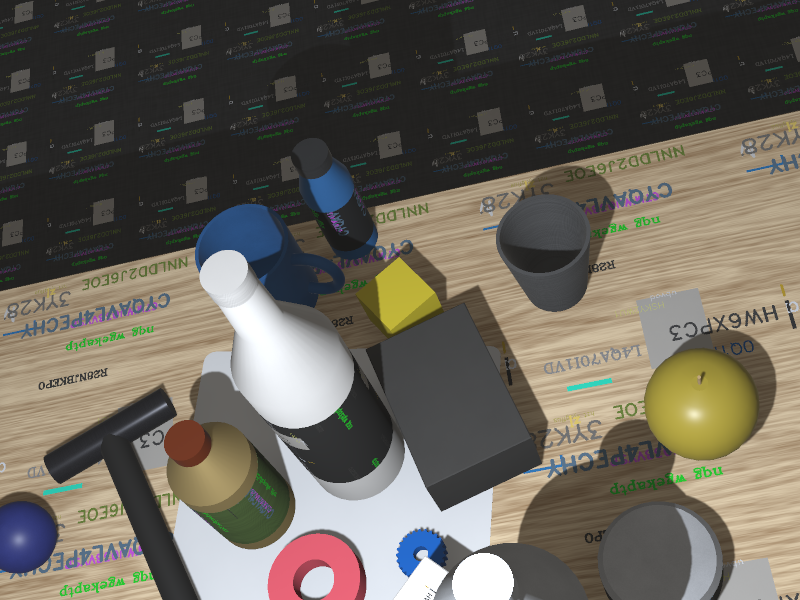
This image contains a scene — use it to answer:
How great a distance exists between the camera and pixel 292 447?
0.902 meters

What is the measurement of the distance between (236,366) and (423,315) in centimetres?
22.6

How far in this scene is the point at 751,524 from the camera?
90.7 cm

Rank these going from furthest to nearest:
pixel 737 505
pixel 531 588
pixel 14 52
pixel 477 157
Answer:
1. pixel 14 52
2. pixel 477 157
3. pixel 737 505
4. pixel 531 588

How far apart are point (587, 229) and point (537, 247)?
0.247ft

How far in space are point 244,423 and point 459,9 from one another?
4.896ft

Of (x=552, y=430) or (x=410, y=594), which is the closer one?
(x=410, y=594)

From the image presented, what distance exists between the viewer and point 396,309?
1003 millimetres

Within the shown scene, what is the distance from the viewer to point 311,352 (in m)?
0.815

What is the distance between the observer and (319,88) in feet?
7.738

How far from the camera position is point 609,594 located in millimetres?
876

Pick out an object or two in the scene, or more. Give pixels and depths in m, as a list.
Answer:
- can (660, 555): 0.876 m
- bottle (228, 483): 0.893 m

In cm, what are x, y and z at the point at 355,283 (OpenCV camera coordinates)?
(-3.8, -1.4, 107.8)

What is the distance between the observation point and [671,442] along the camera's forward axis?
0.900 m

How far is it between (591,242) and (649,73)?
48.74 inches

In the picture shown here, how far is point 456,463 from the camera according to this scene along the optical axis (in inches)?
36.24

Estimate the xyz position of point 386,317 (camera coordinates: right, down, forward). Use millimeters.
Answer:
(-11, 14, 1001)

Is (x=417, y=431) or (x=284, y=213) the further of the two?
(x=284, y=213)
